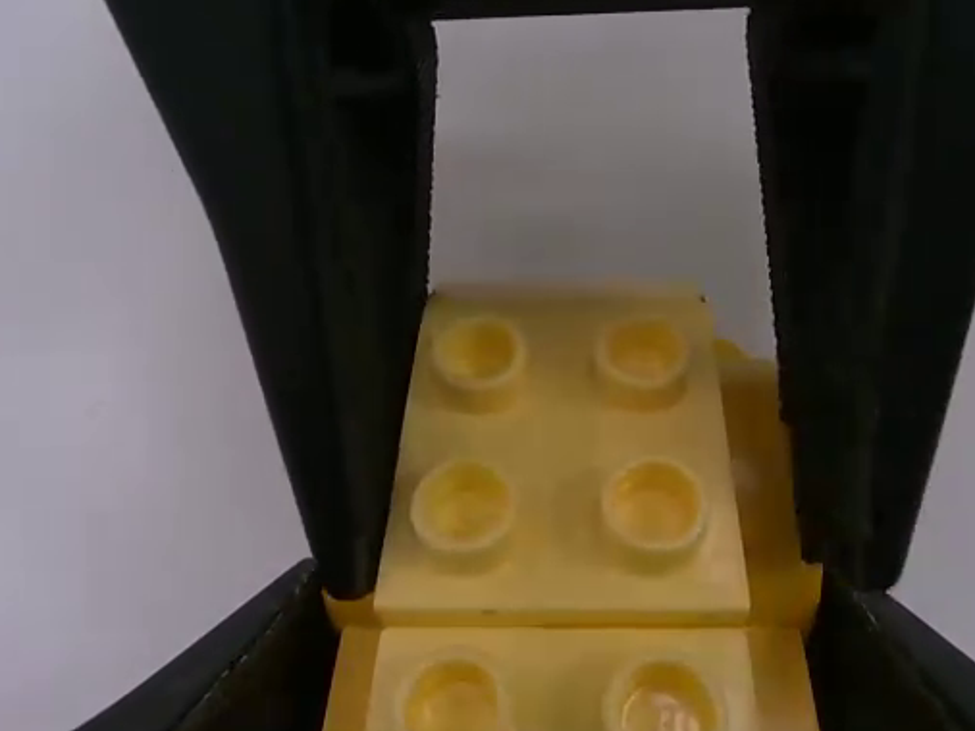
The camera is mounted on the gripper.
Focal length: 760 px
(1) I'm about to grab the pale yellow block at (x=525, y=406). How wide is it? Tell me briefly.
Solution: It's about 31 mm across.
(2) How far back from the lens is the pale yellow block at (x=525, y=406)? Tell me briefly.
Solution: Close to 73 mm.
